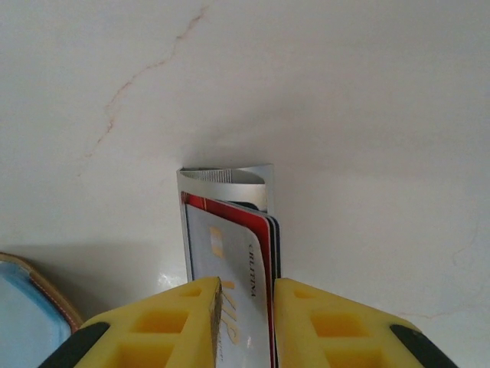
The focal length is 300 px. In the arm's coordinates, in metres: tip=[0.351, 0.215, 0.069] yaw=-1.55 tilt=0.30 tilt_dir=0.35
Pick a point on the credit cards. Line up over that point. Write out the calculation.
Credit cards: pixel (230, 252)
Where the gripper would land: (248, 287)
Gap right in the image ~ -0.008 m
Gap up in the image ~ 0.007 m
Image right, in the arm's axes = (cos(yaw), sin(yaw)) = (cos(-1.55), sin(-1.55)) = (0.021, -1.000)
Image up, in the arm's axes = (-sin(yaw), cos(yaw)) = (1.000, 0.021)
Move = gap right * image right + gap up * image up = -0.008 * (0.021, -1.000) + 0.007 * (1.000, 0.021) = (0.007, 0.008) m
New position = tip + move = (0.351, 0.215) + (0.007, 0.008) = (0.358, 0.223) m
Distance to move = sqrt(0.007**2 + 0.008**2) = 0.011 m
Lined up before the move (within 0.02 m)? 0.011 < 0.02, so yes
